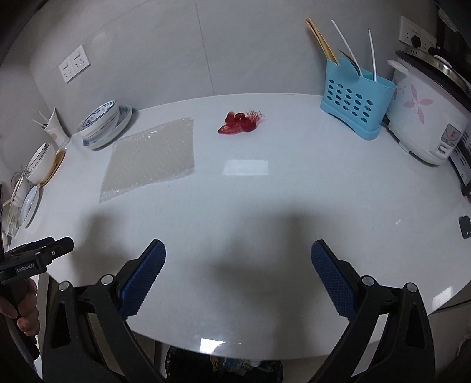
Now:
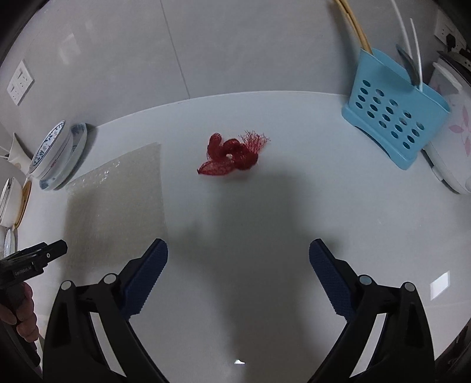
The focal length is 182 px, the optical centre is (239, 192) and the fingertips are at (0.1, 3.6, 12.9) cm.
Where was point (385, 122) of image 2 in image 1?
[347, 105]
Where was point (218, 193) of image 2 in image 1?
[230, 142]
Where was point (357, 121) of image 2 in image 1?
[330, 110]
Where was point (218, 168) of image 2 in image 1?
[231, 129]
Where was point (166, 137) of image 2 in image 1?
[196, 115]
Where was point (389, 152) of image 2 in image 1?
[354, 128]
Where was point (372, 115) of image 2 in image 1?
[338, 103]
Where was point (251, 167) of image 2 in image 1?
[252, 131]
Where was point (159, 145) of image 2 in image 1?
[191, 120]
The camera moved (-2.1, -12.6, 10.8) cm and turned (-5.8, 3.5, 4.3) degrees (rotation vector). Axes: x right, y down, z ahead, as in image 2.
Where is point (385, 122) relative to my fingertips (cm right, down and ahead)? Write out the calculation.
Match in image 1: (347, 105)
Lens distortion: too large to triangulate
Depth ≈ 19.0 cm
Right of the camera ≈ 21.8 cm
Down from the camera ≈ -10.4 cm
Offset = (right, down, depth) - fingertips = (21.8, -10.4, 19.0) - (0.1, 3.6, 12.9) = (21.7, -14.0, 6.1) cm
Would the fingertips close on that exact spot? no
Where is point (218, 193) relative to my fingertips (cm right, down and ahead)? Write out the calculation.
Match in image 1: (230, 142)
Lens distortion: small
Without the rotation = (230, 142) rotated by (5.8, -3.5, -4.3) degrees = (214, 122)
Parallax in y = 122 - 193 = -71 px
Pixels from centre = 122 - 192 = -70 px
Depth = (focal length × move down - pixels from centre × move ahead) / parallax = (182 × (-12.6) - (-70) × 10.8) / (-71) = (-2293.2 - (-756)) / (-71) = -1537.2 / (-71) = 21.7 cm
Right of the camera = (x - centre x) × depth / focal length = (218 - 239) × 21.7 / 182 = -2.5 cm
Down from the camera = (y - centre y) × depth / focal length = (193 - 192) × 21.7 / 182 = 0.1 cm
Offset = (right, down, depth) - fingertips = (-2.5, 0.1, 21.7) - (0.1, 3.6, 12.9) = (-2.6, -3.5, 8.8) cm
Would the fingertips close on that exact spot? no
